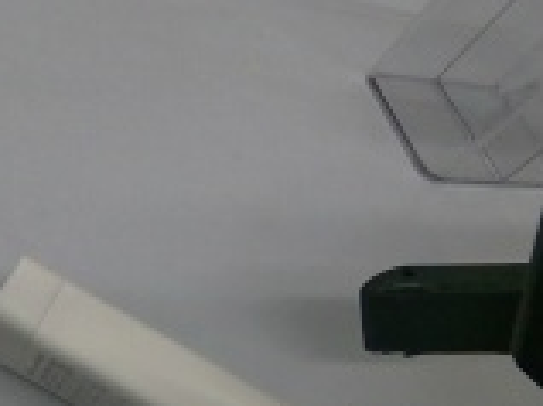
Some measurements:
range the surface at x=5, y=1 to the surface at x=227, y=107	8.7 cm
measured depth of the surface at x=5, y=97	21.8 cm
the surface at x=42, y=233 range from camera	19.7 cm
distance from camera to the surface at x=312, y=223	25.9 cm
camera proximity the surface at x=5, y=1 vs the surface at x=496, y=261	The surface at x=5, y=1
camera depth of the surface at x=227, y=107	27.3 cm
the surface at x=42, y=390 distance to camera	17.1 cm
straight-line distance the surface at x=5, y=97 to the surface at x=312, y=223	11.0 cm
